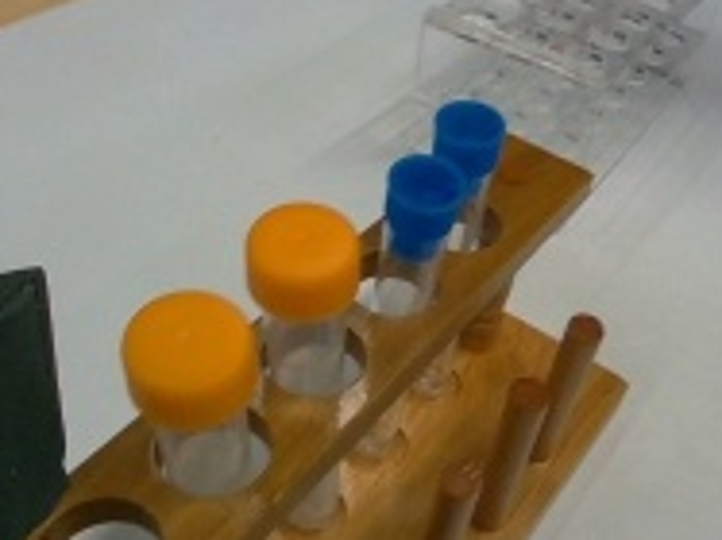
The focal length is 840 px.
The camera sees the spot at pixel (x=357, y=376) at a depth of 7.4 in.
A straight line from the spot at pixel (x=415, y=534) to the spot at pixel (x=712, y=514) would be 3.9 in long.
Straight-line distance, the spot at pixel (x=681, y=287) to the spot at pixel (x=642, y=179): 2.8 in.
The camera sees the spot at pixel (x=106, y=395) at a depth of 10.9 in.
The spot at pixel (x=345, y=25) sits 18.3 in from the camera.
Comparing the spot at pixel (x=681, y=287) with the spot at pixel (x=415, y=534), the nearer to the camera is the spot at pixel (x=415, y=534).
Along the camera's viewing axis, the spot at pixel (x=712, y=514) is 10.2 in out.
Measured from the camera, the spot at pixel (x=642, y=179) is 15.1 in away.
